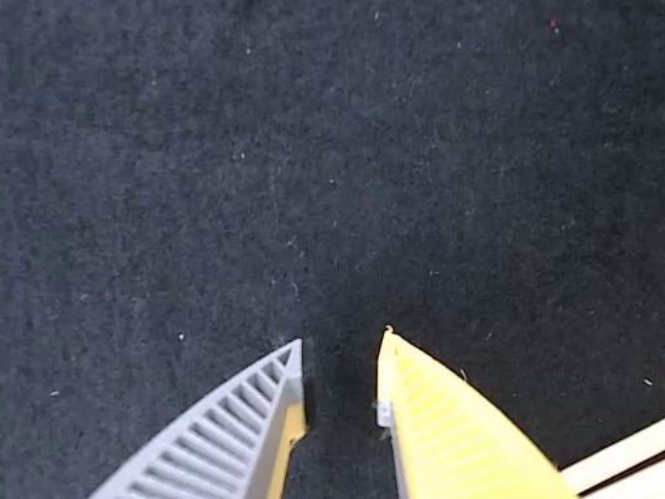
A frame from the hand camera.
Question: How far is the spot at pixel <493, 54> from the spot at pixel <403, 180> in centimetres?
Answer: The spot at pixel <403, 180> lies at a distance from the spot at pixel <493, 54> of about 3.5 cm.

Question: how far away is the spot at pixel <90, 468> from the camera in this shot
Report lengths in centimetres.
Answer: The z-distance from the camera to the spot at pixel <90, 468> is 13.7 cm.

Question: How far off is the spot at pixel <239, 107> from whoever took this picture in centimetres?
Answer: The camera sees the spot at pixel <239, 107> at a depth of 13.6 cm.

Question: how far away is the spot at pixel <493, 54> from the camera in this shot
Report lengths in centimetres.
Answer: In this image, the depth of the spot at pixel <493, 54> is roughly 13.4 cm.

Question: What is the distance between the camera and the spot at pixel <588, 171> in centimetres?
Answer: The camera depth at the spot at pixel <588, 171> is 13.2 cm.

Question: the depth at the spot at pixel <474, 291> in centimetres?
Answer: The image puts the spot at pixel <474, 291> at a depth of 13.3 cm.

